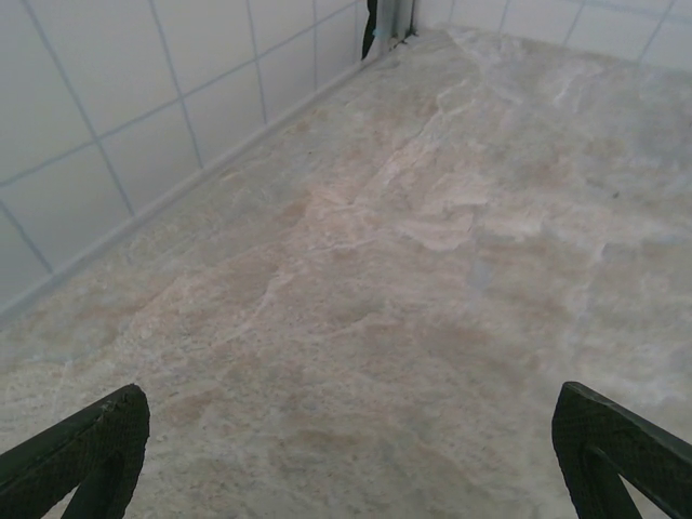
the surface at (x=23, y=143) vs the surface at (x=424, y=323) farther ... the surface at (x=23, y=143)
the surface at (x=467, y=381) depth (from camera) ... 18.2 centimetres
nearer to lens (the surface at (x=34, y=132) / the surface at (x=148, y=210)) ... the surface at (x=34, y=132)
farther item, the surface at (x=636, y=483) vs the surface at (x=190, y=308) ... the surface at (x=190, y=308)
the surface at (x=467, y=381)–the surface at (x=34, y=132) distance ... 26.4 centimetres
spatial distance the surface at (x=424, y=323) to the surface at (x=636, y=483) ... 13.4 centimetres
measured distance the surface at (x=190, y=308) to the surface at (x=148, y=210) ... 14.5 centimetres
